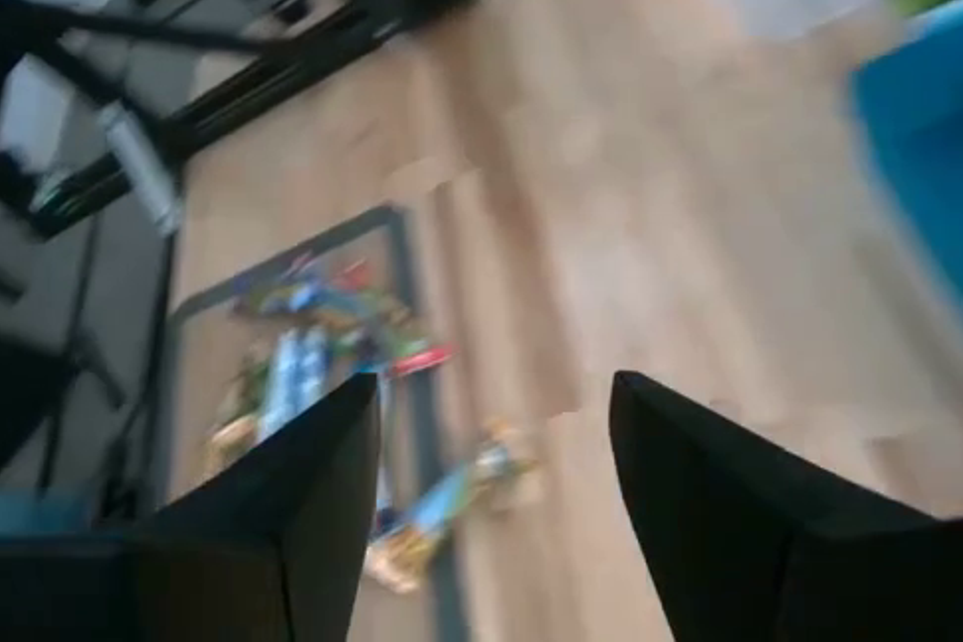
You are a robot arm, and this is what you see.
Input: So is the blue bin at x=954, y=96 left of the fingers, or right of them? Reply in plain English.
Output: My answer: right.
Input: Tell me whether the blue bin is above or below the gripper axis in the wrist view, and how far. Answer in cm. Round it. Reply in plain English.
Output: 3 centimetres up relative to the gripper axis.
Input: Report the distance the blue bin lies ahead of the fingertips along the gripper's heading. Answer in cm. Round it. Reply in plain English.
Output: About 28 centimetres along the axis.
